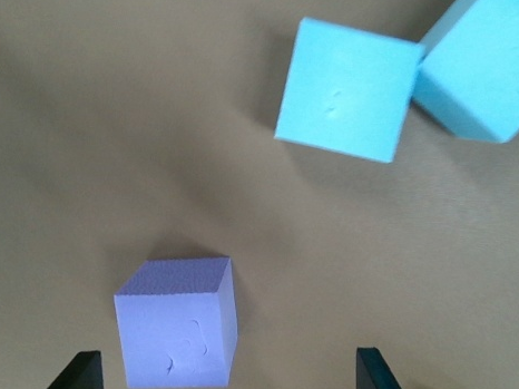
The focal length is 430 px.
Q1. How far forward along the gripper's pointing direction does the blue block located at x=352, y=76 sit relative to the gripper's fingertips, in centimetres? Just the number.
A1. 5.9

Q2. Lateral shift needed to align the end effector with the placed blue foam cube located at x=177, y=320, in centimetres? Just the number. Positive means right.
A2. -3.3

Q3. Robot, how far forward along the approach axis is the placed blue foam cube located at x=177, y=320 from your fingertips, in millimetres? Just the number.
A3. 72

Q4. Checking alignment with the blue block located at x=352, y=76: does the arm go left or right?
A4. right

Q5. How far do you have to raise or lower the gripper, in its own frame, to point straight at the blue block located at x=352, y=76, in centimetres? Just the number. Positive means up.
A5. 11.4

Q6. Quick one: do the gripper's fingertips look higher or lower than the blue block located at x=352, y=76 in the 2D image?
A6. lower

